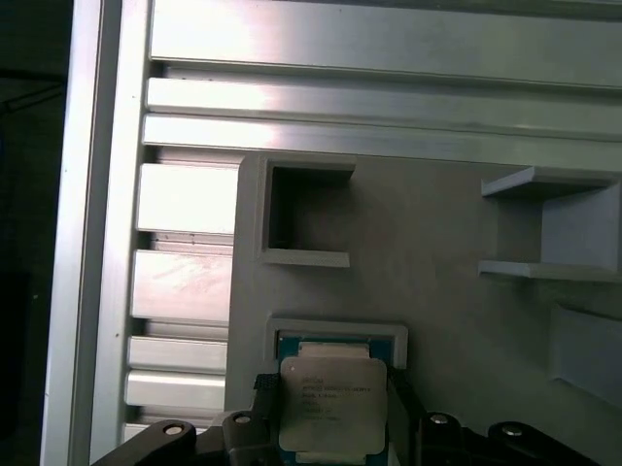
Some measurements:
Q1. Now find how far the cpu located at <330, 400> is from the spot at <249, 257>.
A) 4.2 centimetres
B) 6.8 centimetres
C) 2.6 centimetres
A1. B

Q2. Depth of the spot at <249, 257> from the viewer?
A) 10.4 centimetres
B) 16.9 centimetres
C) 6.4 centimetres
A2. B

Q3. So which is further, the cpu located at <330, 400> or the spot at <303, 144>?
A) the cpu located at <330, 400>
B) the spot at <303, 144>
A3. B

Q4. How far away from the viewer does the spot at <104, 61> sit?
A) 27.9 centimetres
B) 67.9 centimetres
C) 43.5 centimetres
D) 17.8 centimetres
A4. D

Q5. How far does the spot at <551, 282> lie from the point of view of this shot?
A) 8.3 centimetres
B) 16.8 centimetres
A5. B

